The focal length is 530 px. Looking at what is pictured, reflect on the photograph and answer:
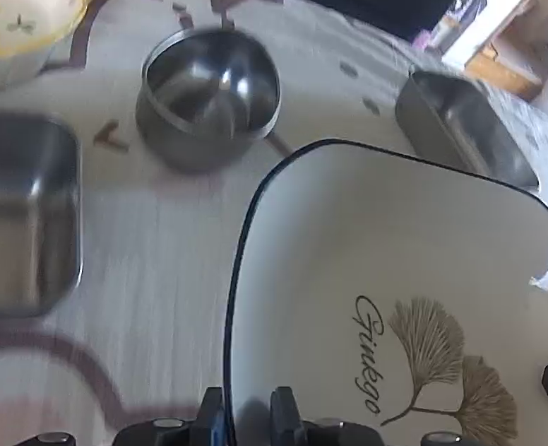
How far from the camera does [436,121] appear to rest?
41.2 centimetres

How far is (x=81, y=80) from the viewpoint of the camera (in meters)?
0.330

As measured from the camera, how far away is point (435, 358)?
196mm

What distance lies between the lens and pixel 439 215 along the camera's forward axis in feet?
0.686

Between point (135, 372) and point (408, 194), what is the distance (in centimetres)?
15.0

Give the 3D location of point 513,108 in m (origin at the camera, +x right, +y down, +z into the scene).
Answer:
(0.309, -0.153, 0.625)

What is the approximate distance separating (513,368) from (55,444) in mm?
185

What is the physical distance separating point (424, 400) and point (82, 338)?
159 millimetres

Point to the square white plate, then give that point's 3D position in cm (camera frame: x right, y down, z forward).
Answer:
(416, 299), at (5.6, 2.9, 20.0)

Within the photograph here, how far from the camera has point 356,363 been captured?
181 mm

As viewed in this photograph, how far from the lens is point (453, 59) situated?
233.0 centimetres

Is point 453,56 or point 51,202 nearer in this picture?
point 51,202

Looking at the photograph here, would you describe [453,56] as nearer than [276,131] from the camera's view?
No

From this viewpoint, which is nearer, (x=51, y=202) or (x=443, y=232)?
(x=443, y=232)

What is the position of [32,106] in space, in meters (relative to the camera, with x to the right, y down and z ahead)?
(-0.149, -0.076, 0.300)

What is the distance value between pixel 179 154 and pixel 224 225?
5.1cm

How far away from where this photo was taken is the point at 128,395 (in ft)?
0.762

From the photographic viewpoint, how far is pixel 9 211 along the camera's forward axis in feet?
0.839
